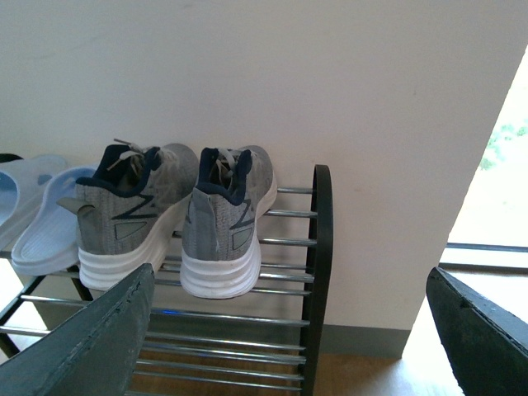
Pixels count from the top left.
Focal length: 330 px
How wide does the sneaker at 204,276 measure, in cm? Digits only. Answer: 7.1
